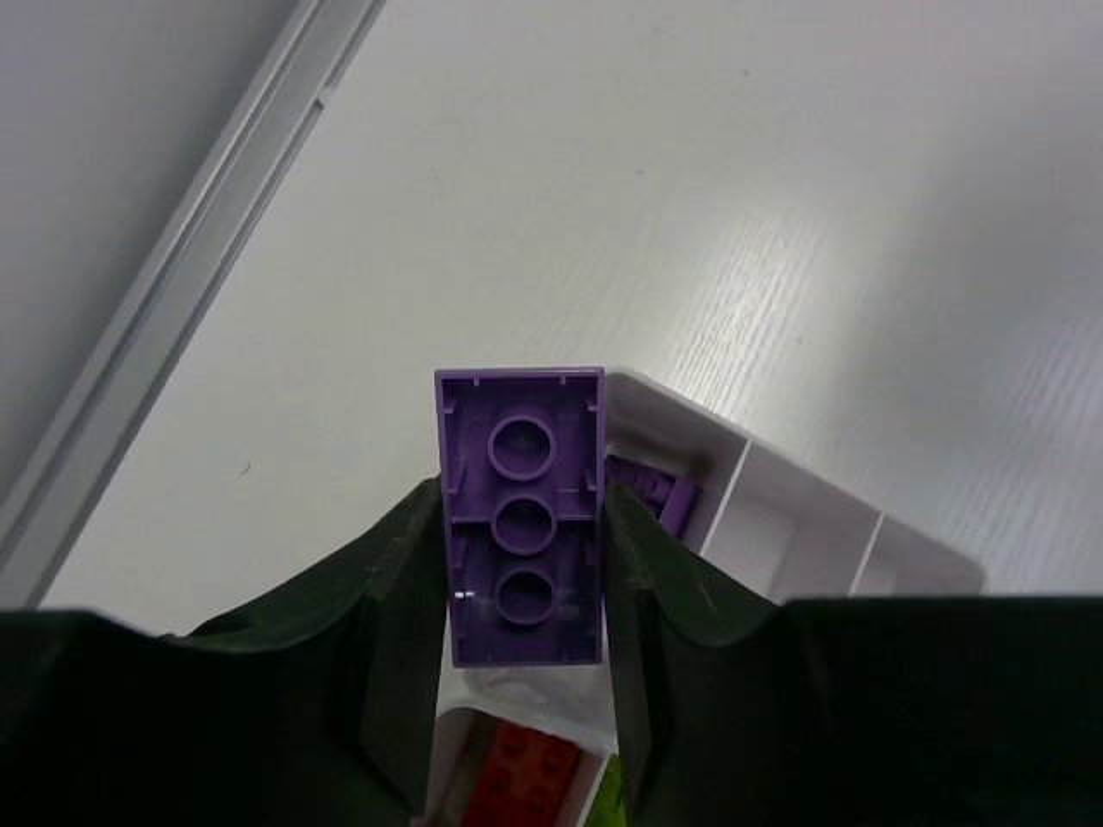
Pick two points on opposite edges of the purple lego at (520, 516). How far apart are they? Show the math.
Actual size ~ 6.0 cm
Edges: (520, 371), (520, 664)
Apparent size = 664 - 371 = 293 px
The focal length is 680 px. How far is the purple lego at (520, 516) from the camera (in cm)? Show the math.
Distance = focal length * actual size / apparent size = 680 * 6.0 / 293 = 13.9 cm
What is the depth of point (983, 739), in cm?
3.0
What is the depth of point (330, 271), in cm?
33.8
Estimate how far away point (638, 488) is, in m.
0.264
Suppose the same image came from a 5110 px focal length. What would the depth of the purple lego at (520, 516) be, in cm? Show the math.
Distance = focal length * actual size / apparent size = 5110 * 6.0 / 293 = 104.6 cm
